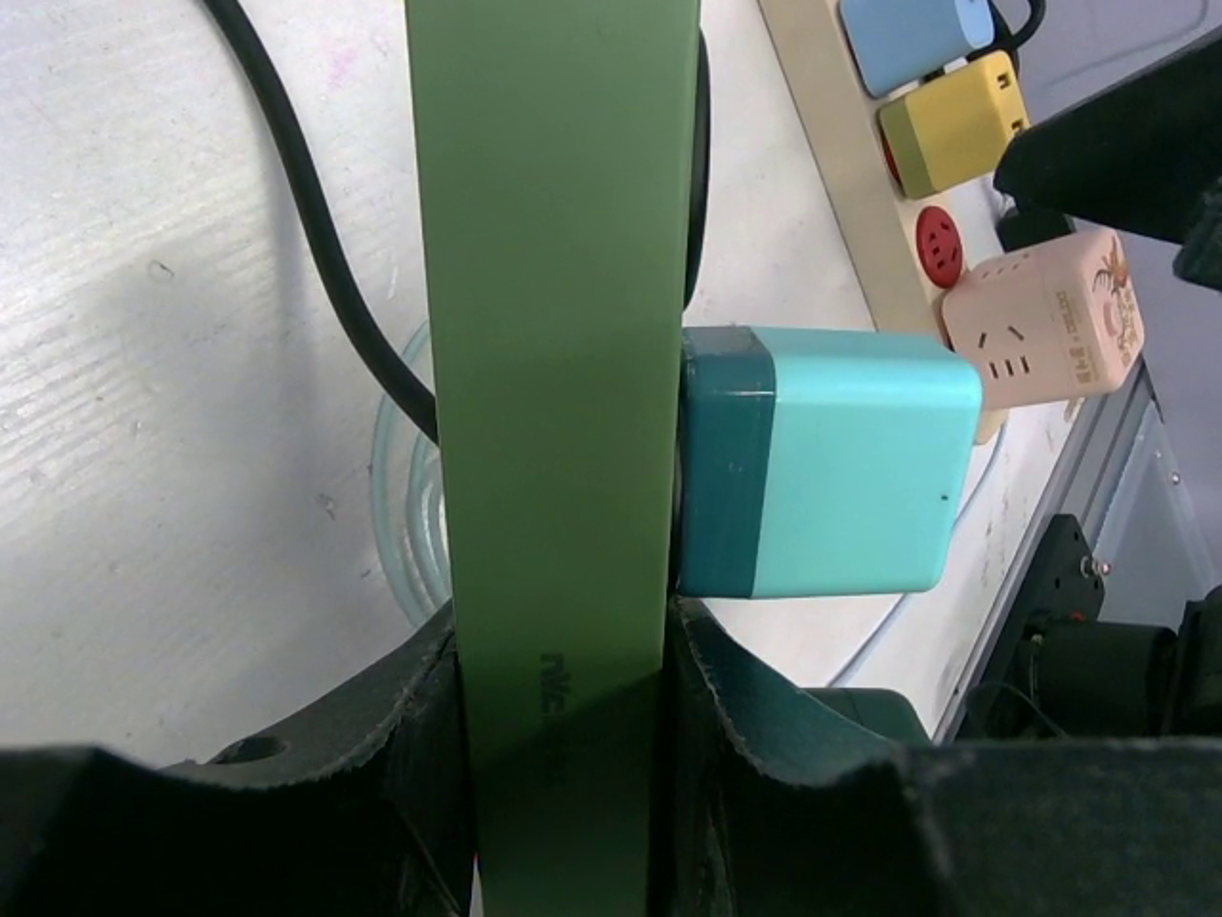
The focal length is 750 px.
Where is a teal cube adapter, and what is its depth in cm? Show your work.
Pixel: (821, 463)
Opposite edges: (828, 594), (831, 331)
Span in pixels = sqrt((831 - 828)^2 + (594 - 331)^2) = 263 px
Physical span ≈ 4.1 cm
Depth = focal length * physical span / span in pixels = 750 * 4.1 / 263 = 11.7 cm
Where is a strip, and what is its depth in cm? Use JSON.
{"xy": [554, 344], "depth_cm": 8.3}
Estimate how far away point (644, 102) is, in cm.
7.4
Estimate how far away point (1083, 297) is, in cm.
28.0
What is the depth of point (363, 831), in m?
0.061
